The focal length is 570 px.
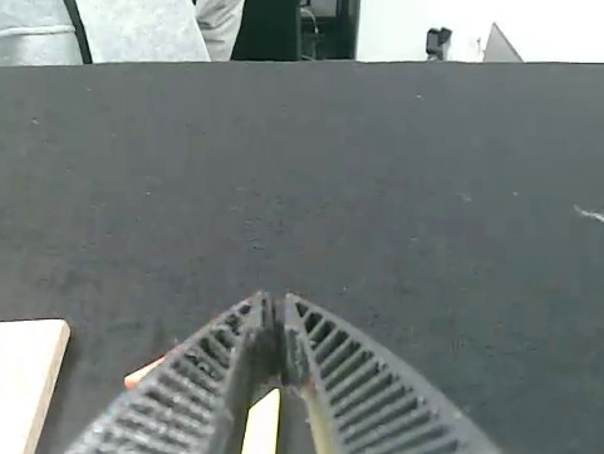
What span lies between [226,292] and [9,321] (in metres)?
0.10

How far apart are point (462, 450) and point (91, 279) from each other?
229 mm

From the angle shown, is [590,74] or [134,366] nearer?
[134,366]

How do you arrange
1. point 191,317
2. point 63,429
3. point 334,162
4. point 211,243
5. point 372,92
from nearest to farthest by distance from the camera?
point 63,429 < point 191,317 < point 211,243 < point 334,162 < point 372,92

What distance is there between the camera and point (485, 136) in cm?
34.5

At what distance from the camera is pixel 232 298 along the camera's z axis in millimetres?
264

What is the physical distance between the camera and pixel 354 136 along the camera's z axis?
351 millimetres

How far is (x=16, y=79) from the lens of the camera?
1.365 ft

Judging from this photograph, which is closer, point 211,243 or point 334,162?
point 211,243

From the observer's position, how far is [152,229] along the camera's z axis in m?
0.30

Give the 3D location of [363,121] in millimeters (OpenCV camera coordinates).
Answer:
(39, -67, 362)

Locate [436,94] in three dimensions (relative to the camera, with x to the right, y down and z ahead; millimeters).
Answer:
(90, -88, 380)

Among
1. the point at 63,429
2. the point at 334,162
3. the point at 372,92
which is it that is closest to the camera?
the point at 63,429

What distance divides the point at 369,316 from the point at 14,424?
0.483 ft

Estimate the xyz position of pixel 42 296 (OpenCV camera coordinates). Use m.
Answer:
(-0.121, 0.032, 0.269)

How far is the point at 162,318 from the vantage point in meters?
0.26

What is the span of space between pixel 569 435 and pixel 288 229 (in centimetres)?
15.6

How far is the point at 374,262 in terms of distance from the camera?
0.28m

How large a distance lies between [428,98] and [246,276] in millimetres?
187

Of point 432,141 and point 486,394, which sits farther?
point 432,141

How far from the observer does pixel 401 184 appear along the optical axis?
1.038 ft

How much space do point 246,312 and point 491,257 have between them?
191 mm

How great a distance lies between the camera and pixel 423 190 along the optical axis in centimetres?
31.2
